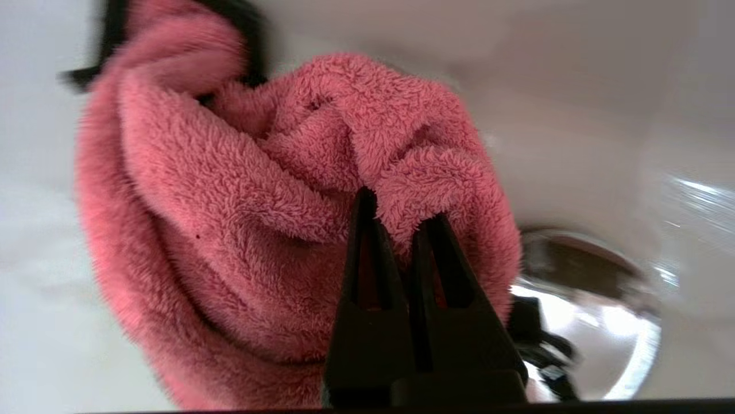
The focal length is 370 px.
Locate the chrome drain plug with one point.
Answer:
(586, 298)

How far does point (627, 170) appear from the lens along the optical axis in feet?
0.434

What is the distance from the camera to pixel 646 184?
0.132 metres

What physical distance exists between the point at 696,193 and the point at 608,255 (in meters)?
0.037

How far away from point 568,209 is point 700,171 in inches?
1.83

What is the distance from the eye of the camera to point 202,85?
0.123m

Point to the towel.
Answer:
[240, 218]

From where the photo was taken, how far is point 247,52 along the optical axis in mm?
131

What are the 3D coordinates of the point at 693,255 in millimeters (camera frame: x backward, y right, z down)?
(-132, 117, 17)

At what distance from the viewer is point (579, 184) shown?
135mm

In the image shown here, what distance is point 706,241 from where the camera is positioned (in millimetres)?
131

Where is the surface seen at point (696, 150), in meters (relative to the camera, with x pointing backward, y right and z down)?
(-0.127, 0.114, -0.020)

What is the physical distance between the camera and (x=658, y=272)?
0.437ft

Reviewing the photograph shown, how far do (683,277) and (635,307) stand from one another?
0.065ft

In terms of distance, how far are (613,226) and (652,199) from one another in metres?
0.017

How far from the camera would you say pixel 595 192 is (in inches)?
5.28
